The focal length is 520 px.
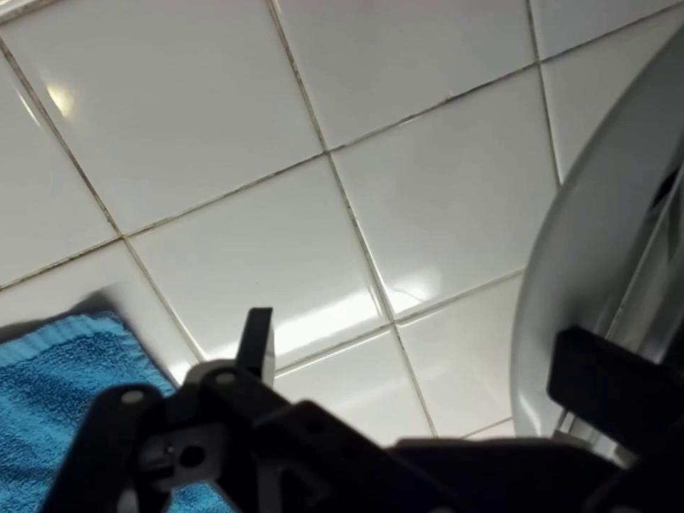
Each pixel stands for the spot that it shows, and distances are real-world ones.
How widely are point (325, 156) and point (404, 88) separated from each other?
50mm

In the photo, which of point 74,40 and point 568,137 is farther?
point 568,137

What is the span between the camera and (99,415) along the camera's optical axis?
99mm

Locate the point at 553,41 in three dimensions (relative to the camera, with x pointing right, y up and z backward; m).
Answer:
(0.103, 0.104, -0.261)

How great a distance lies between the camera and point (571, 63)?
26.7 centimetres

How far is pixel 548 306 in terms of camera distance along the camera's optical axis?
16.1cm

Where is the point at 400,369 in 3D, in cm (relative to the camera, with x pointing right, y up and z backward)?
(3.6, -7.2, -33.3)

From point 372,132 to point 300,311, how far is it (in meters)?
0.109

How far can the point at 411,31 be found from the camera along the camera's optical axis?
0.246m

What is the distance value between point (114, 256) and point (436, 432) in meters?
0.241

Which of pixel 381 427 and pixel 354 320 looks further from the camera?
pixel 381 427

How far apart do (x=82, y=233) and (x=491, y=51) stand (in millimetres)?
221

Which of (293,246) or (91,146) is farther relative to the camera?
(293,246)

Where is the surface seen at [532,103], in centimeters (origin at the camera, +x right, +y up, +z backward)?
(9.7, 7.8, -27.2)

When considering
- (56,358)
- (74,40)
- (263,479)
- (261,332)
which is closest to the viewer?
(263,479)

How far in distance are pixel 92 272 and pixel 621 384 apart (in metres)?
0.242

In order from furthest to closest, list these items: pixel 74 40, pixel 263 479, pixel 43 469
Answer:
pixel 43 469 > pixel 74 40 > pixel 263 479

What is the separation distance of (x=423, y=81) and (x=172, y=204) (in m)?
0.138

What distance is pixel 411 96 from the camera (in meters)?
0.259

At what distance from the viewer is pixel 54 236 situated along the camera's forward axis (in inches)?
10.07

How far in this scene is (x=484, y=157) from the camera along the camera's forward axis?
0.920ft

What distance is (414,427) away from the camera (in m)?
0.358

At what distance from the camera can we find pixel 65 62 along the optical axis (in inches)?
8.81
